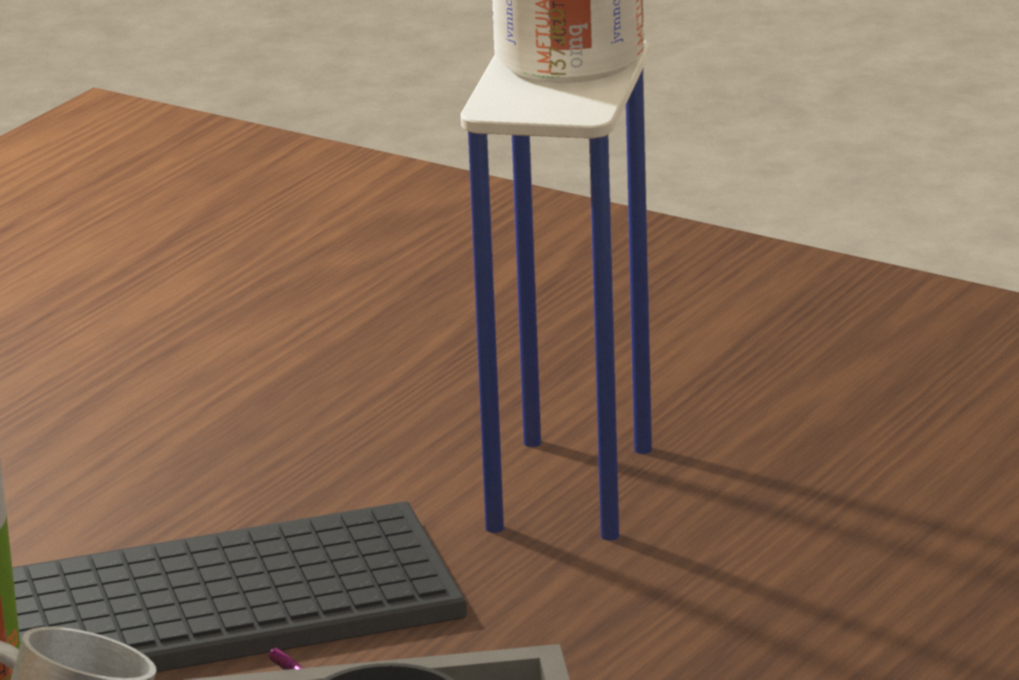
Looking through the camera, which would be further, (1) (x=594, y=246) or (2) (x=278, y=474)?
(2) (x=278, y=474)

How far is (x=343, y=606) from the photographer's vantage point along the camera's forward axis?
215.5 centimetres

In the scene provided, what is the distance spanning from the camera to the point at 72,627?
7.038 ft

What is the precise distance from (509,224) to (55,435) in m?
0.427

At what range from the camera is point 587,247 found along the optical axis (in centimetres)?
264.1

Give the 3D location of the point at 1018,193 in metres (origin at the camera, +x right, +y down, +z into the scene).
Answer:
(0.646, -0.186, 4.769)

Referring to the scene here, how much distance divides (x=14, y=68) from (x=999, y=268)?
4.970 feet

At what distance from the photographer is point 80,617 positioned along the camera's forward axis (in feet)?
7.089

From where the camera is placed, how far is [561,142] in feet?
16.332

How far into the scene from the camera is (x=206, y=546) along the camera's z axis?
2226 mm

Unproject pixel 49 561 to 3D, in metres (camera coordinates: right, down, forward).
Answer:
(-0.272, 0.131, 2.223)

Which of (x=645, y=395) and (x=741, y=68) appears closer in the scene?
(x=645, y=395)

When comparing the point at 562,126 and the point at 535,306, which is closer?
the point at 562,126

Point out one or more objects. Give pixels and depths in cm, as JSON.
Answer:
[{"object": "keyboard", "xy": [249, 588], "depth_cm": 217.9}]

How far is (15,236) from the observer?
269.6cm

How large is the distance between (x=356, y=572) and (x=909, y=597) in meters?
0.322

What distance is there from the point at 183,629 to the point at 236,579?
68mm

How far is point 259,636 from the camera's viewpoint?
2137 millimetres
